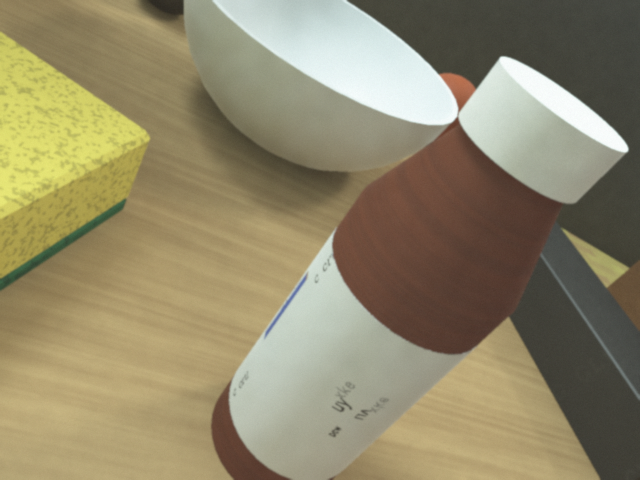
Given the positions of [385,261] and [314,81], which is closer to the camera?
[385,261]

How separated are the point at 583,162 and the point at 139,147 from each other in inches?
5.83

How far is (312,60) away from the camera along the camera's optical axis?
0.377 m

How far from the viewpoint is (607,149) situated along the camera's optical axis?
96 mm

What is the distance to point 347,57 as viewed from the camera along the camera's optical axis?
37.8 centimetres

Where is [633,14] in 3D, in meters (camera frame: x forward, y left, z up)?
(2.311, -1.337, 0.962)

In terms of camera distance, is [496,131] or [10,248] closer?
[496,131]

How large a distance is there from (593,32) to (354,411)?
8.884 feet

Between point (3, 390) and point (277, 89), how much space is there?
159mm

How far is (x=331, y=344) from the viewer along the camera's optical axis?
0.125 metres

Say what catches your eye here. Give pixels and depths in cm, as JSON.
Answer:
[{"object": "bowl", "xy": [306, 102], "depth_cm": 24.2}]

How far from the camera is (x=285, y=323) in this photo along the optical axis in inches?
5.46

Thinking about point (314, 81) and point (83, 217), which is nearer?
point (83, 217)

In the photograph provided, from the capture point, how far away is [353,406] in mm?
130

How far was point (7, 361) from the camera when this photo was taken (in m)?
0.152

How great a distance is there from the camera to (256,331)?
0.674 feet

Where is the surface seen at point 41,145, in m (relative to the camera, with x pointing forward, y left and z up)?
(0.164, 0.084, 0.029)

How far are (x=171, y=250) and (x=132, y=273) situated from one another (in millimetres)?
22
